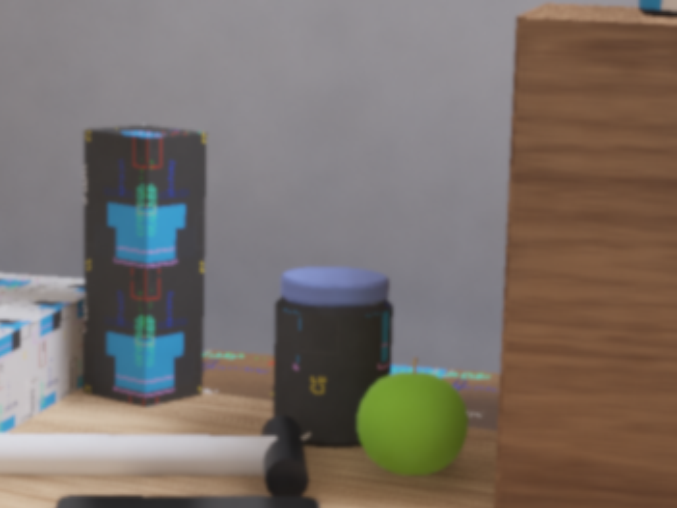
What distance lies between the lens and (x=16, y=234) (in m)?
1.864

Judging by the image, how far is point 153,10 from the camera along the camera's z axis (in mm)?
1799

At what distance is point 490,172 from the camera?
68.62 inches

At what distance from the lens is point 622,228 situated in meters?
1.121

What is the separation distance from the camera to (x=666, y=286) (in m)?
1.121

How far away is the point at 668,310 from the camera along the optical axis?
3.685ft

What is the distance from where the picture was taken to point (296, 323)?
130.0 centimetres

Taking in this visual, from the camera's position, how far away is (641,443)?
1137 millimetres
